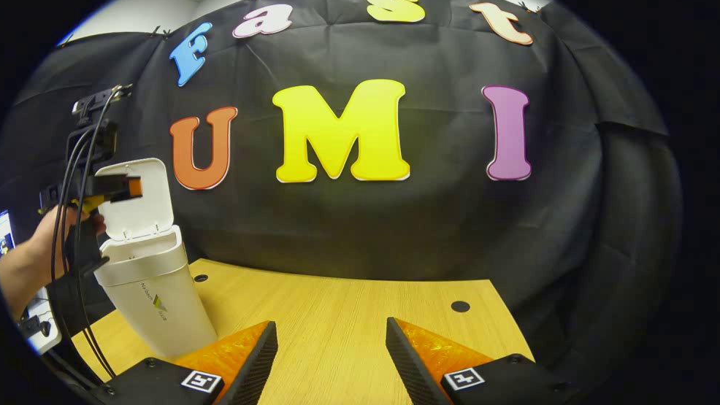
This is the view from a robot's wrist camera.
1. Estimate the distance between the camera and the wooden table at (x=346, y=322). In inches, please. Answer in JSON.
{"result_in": 20.1}
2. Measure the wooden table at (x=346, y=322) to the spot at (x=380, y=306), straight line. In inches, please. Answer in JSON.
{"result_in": 4.5}
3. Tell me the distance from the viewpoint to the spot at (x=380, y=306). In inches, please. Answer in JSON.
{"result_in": 22.8}
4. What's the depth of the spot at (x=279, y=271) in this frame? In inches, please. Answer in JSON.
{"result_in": 28.9}
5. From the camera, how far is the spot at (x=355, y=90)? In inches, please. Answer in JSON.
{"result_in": 22.0}
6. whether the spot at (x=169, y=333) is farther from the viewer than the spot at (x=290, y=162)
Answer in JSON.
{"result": false}
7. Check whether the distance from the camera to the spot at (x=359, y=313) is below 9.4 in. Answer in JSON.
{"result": false}
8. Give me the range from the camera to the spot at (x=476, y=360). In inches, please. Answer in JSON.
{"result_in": 3.1}
